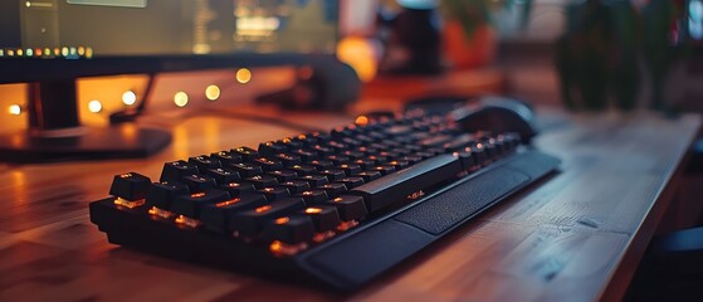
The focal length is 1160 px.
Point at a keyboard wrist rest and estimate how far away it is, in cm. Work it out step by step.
Pixel: (421, 222)
Edges: (316, 274), (555, 159)
Apparent size = sqrt((555 - 316)^2 + (274 - 159)^2) = 265 px
True size: about 18.8 cm
Depth = focal length * true size / apparent size = 1160 * 18.8 / 265 = 82.3 cm
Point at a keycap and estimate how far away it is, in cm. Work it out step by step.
Pixel: (408, 181)
Edges: (348, 193), (459, 161)
Apparent size = sqrt((459 - 348)^2 + (193 - 161)^2) = 116 px
True size: about 8.8 cm
Depth = focal length * true size / apparent size = 1160 * 8.8 / 116 = 88.0 cm
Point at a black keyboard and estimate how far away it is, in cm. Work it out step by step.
Pixel: (321, 198)
Edges: (102, 228), (555, 167)
Apparent size = sqrt((555 - 102)^2 + (228 - 167)^2) = 457 px
True size: about 32.2 cm
Depth = focal length * true size / apparent size = 1160 * 32.2 / 457 = 81.7 cm
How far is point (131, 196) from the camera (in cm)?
81.1
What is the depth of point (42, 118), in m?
1.169
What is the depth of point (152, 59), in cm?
115.8
